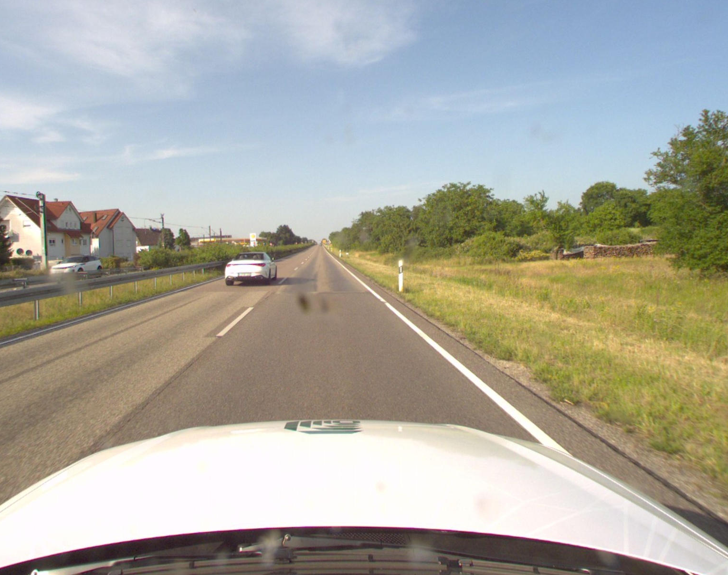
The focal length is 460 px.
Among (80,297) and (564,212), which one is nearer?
(80,297)

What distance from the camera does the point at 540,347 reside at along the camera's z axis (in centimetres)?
773

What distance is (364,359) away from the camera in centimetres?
641

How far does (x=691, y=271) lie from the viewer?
2261 centimetres

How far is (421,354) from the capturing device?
6.79 metres

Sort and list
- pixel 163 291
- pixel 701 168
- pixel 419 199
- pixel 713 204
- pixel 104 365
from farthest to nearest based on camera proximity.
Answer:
1. pixel 419 199
2. pixel 713 204
3. pixel 701 168
4. pixel 163 291
5. pixel 104 365

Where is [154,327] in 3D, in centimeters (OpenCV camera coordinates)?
(-422, 79, 896)

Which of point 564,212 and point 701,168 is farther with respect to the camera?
point 564,212

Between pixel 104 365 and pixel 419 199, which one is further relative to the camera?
pixel 419 199

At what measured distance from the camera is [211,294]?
15.8m

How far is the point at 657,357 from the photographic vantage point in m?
7.67

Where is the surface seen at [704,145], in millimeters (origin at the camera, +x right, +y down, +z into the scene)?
(14299, -6044, 20876)

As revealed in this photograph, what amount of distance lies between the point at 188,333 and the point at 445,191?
63.2 metres

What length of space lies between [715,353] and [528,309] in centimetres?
424

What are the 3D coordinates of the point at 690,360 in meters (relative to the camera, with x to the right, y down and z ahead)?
(4.86, 1.04, 7.71)

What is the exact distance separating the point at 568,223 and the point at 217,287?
124 ft

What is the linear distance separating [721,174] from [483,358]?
17.3 m

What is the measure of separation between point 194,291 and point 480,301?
10222 millimetres

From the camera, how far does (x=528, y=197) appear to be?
4706cm

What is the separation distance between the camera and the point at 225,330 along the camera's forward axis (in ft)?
28.3

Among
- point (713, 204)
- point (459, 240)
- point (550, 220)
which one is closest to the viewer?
point (713, 204)

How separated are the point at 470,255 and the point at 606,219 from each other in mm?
37969

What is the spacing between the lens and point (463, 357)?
6600 mm
